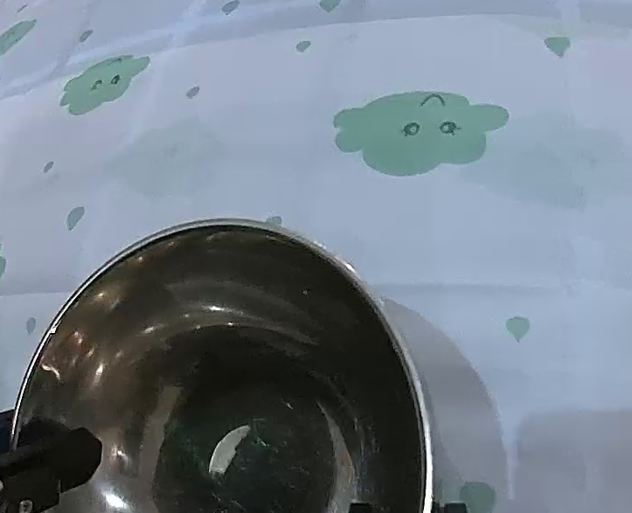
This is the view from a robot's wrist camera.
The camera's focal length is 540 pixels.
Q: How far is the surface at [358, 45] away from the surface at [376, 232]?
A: I'd say 106 mm.
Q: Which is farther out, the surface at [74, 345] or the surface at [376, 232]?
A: The surface at [376, 232] is the farther one.
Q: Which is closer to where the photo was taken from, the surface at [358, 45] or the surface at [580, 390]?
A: Should be the surface at [580, 390].
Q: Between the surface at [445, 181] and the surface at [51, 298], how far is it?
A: Best guess: 185 mm.
